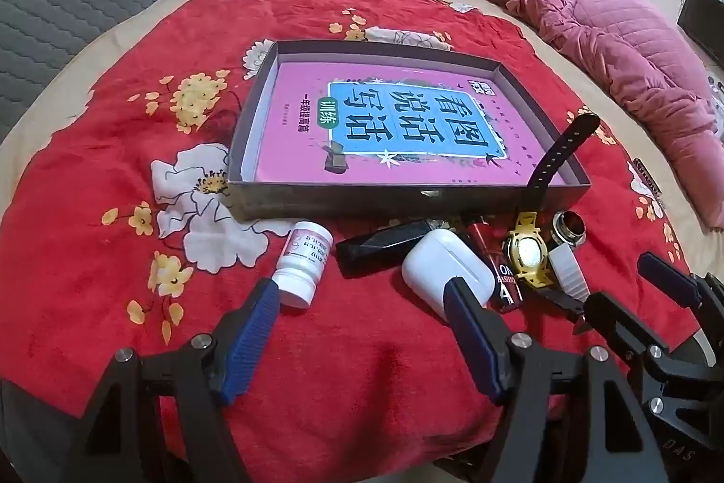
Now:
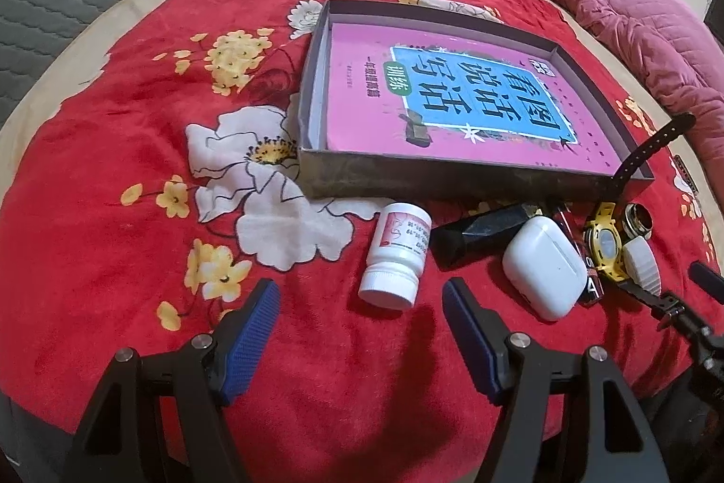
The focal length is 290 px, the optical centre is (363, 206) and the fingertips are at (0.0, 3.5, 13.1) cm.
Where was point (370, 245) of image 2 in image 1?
[279, 255]
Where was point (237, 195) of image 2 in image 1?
[184, 217]
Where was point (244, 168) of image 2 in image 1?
[190, 196]
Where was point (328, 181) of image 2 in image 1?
[253, 206]
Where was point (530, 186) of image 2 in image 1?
[443, 202]
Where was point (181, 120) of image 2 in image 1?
[148, 156]
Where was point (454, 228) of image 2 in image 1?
[355, 242]
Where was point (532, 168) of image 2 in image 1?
[444, 185]
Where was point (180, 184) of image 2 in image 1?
[146, 209]
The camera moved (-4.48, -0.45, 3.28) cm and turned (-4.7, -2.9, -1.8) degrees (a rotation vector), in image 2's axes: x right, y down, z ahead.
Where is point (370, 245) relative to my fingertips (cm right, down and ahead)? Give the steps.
In image 1: (279, 255)
Lens distortion: small
Without the rotation = (279, 255) rotated by (4.7, 2.9, 1.8) degrees = (294, 228)
Shift in x = 294 − 370 = -76 px
Pixels from centre = 294 − 363 = -69 px
Depth = (focal length × move right − pixels from centre × move ahead) ÷ shift = (290 × (-4.48) − (-69) × 3.28) ÷ (-76) = (-1299.2 − (-226.32)) ÷ (-76) = -1072.88 ÷ (-76) = 14.1 cm
Right of the camera = (x − centre x) × depth ÷ focal length = (370 − 363) × 14.1 ÷ 290 = 0.3 cm
Down from the camera = (y − centre y) × depth ÷ focal length = (245 − 206) × 14.1 ÷ 290 = 1.9 cm
Offset = (right, down, depth) − fingertips = (0.3, 1.9, 14.1) − (0.0, 3.5, 13.1) = (0.3, -1.6, 1.0) cm
Between the fingers? maybe
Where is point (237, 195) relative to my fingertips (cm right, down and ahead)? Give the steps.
In image 1: (184, 217)
Lens distortion: too large to triangulate
Depth ≈ 14.0 cm
Right of the camera ≈ -6.5 cm
Down from the camera ≈ -0.5 cm
Offset = (right, down, depth) − fingertips = (-6.5, -0.5, 14.0) − (0.0, 3.5, 13.1) = (-6.5, -4.0, 0.9) cm
Between the fingers? no
